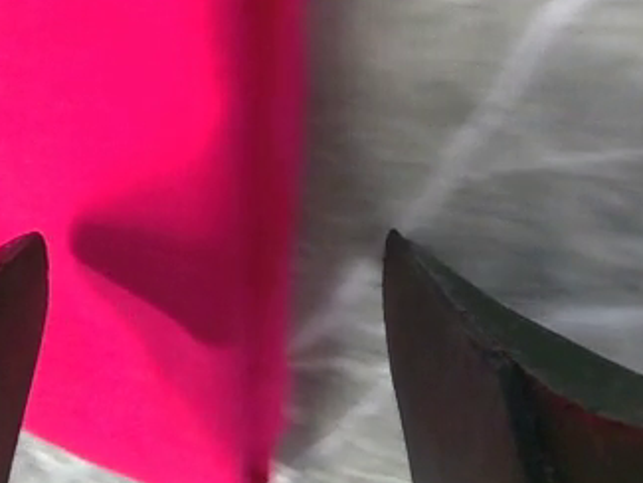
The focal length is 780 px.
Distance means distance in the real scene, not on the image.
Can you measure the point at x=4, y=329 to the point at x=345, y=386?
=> It's about 8.1 centimetres.
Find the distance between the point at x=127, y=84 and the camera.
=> Close to 13.6 centimetres.
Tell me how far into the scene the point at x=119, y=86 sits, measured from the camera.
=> It's about 13.7 centimetres away.
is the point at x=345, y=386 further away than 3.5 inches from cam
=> Yep
